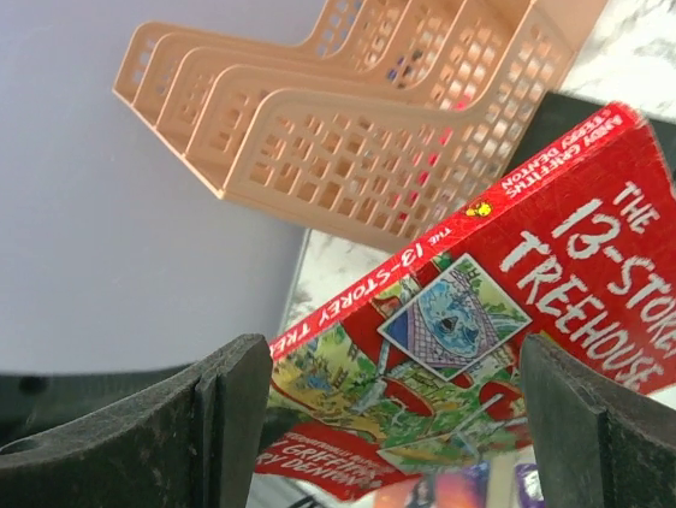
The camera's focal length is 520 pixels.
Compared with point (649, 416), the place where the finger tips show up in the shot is higher.
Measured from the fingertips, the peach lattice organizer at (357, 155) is 11.2in away.
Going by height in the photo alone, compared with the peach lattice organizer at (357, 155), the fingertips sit lower.
